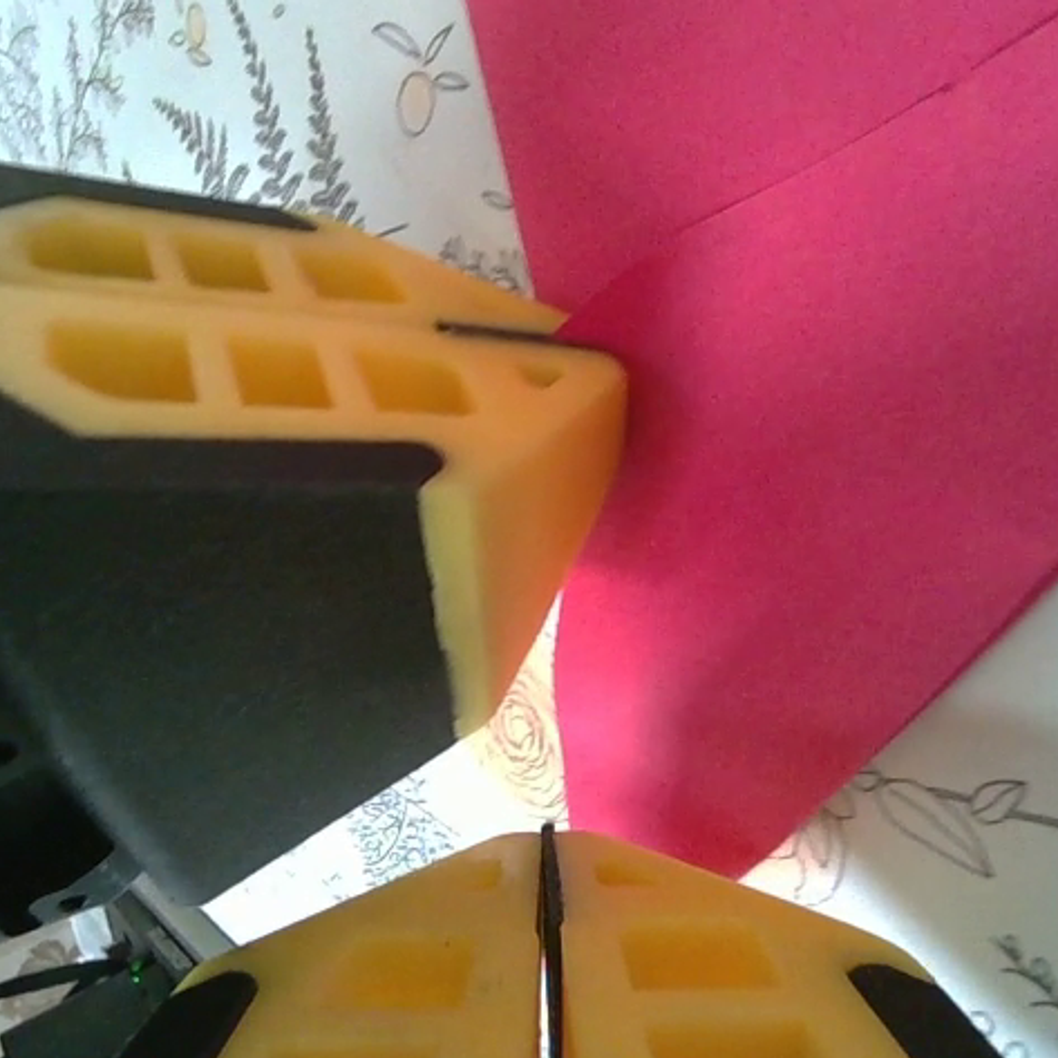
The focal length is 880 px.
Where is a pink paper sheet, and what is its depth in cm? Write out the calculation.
Pixel: (922, 363)
Opposite edges: (721, 214), (1056, 572)
Apparent size = sqrt((1056 - 721)^2 + (572 - 214)^2) = 490 px
Actual size: about 4.4 cm
Distance from the camera = focal length * actual size / apparent size = 880 * 4.4 / 490 = 7.9 cm
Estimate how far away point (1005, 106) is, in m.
0.065
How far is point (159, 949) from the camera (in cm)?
37.1
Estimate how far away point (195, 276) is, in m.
0.084
